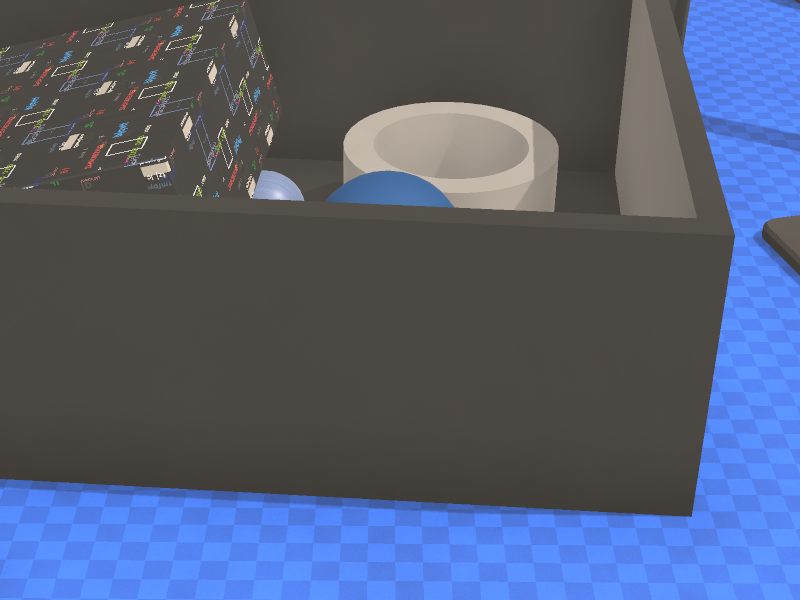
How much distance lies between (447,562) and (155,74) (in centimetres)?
26.5

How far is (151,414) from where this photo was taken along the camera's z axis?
531 millimetres

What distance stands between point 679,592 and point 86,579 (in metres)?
0.208

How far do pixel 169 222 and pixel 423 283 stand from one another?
0.293ft

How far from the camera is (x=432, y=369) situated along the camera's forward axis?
1.680ft

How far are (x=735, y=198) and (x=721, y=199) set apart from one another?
277mm

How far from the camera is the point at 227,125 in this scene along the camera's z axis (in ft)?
2.109

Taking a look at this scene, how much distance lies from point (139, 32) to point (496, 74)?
0.617ft

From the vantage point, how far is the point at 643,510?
1.766 feet

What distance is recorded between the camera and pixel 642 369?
0.506 metres

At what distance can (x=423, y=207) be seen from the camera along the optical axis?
19.31 inches

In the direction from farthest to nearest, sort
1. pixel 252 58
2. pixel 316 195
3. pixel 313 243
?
pixel 316 195 > pixel 252 58 > pixel 313 243

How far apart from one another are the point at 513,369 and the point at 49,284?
167mm

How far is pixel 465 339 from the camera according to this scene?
505mm

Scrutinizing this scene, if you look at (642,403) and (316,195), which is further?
(316,195)

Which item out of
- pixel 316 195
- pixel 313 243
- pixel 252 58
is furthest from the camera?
pixel 316 195

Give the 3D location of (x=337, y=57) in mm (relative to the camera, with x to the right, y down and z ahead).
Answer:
(-33, -129, 761)

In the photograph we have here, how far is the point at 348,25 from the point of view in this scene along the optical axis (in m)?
0.751

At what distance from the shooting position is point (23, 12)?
76.0 centimetres

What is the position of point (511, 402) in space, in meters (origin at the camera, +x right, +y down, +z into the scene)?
(0.040, 0.037, 0.517)

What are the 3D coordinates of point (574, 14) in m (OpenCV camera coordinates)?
(0.090, -0.147, 0.740)

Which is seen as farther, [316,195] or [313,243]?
[316,195]

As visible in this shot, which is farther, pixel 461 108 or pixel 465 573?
pixel 461 108
